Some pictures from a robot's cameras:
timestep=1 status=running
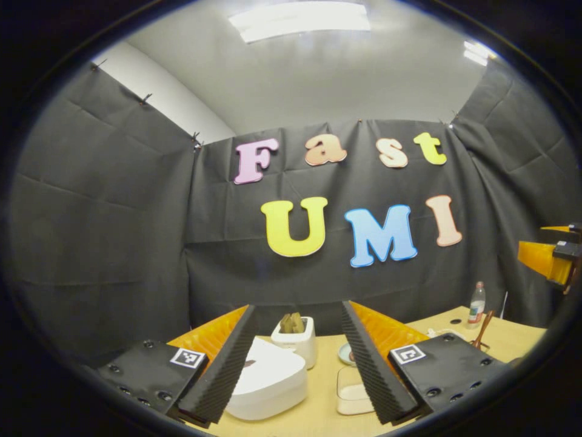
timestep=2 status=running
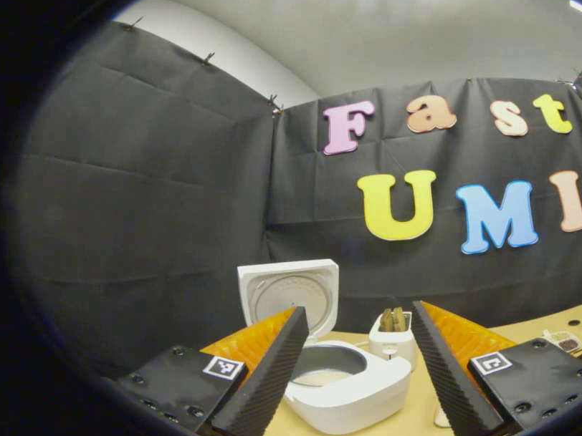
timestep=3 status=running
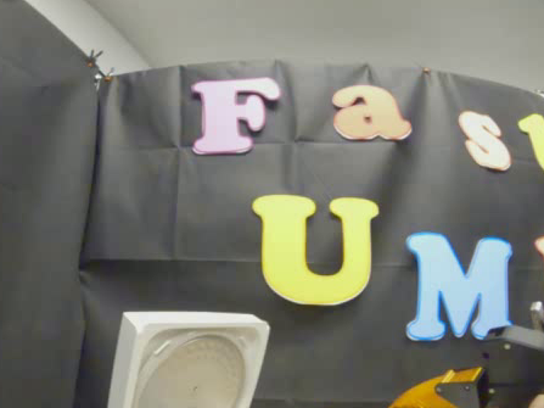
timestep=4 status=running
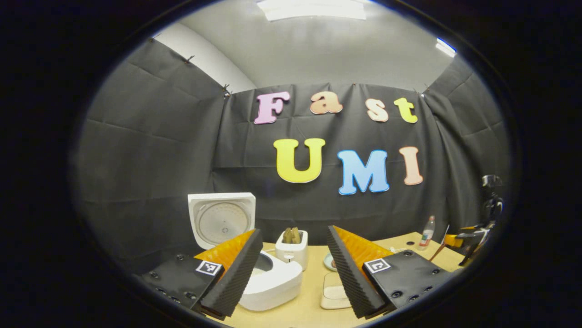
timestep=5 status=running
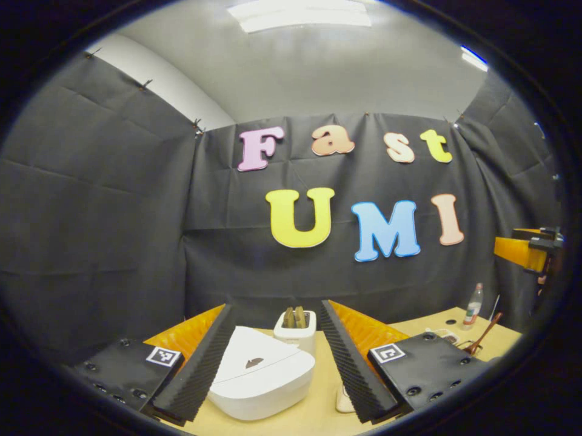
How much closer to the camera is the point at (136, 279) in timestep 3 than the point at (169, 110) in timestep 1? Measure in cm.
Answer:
48.2 cm
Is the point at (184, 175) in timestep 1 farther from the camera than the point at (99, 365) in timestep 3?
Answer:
Yes
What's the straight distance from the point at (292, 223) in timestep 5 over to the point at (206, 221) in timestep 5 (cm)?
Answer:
50.6 cm
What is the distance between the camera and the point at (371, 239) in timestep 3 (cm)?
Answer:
106.8 cm
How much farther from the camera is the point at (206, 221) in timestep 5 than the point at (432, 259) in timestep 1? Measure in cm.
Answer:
31.6 cm
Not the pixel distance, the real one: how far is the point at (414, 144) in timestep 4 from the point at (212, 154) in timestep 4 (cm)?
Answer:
157.5 cm
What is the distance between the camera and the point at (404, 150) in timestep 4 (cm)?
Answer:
76.3 cm
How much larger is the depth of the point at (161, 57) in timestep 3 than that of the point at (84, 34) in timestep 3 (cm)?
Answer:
85.7 cm
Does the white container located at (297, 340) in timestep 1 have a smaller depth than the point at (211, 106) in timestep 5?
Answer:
Yes
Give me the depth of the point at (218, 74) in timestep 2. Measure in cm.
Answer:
102.1 cm
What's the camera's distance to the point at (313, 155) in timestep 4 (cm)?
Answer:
93.8 cm
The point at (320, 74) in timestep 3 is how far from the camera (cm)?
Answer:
135.2 cm
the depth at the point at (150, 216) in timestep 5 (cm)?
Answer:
80.8 cm
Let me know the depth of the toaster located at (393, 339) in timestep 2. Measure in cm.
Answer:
48.8 cm
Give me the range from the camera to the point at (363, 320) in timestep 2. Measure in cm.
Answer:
89.2 cm
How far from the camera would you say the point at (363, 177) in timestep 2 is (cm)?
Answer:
99.3 cm
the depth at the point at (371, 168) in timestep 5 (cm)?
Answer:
93.8 cm
